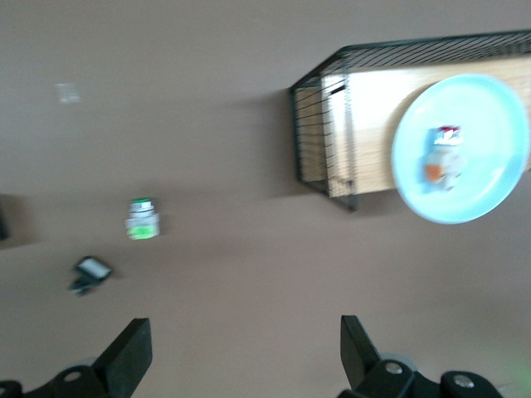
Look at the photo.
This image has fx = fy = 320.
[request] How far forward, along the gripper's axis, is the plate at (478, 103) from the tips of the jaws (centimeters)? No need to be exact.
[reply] Close to 26 centimeters.
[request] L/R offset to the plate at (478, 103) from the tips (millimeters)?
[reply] Approximately 278 millimeters right.
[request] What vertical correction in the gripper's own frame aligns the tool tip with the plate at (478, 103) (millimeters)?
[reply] It's 167 millimeters up.
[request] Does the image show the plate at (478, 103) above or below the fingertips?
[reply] The plate at (478, 103) appears above the fingertips in the image.
